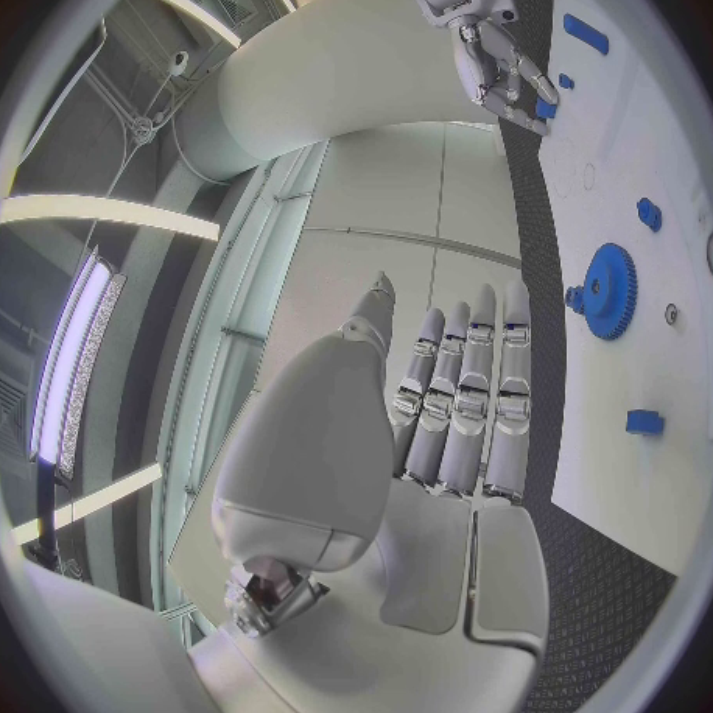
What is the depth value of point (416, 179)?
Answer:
1.08 m
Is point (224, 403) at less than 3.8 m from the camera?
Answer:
yes
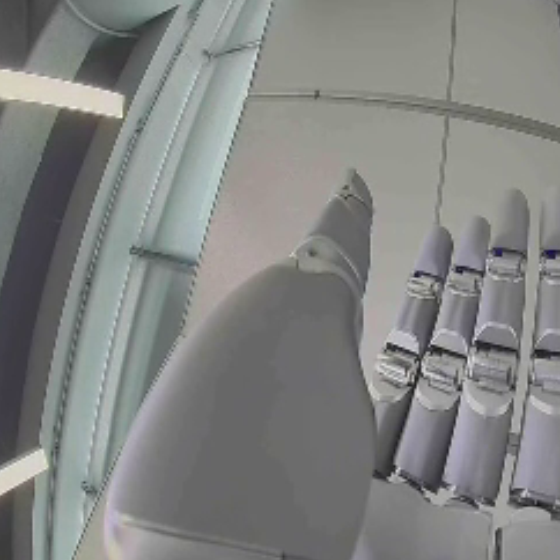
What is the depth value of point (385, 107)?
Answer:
1.03 m
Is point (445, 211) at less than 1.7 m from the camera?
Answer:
yes
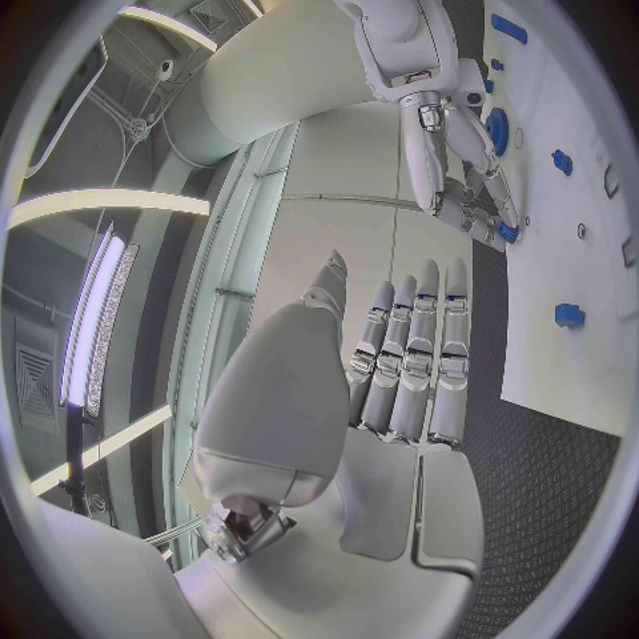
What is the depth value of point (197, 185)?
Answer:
1.52 m
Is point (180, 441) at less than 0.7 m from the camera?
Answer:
no
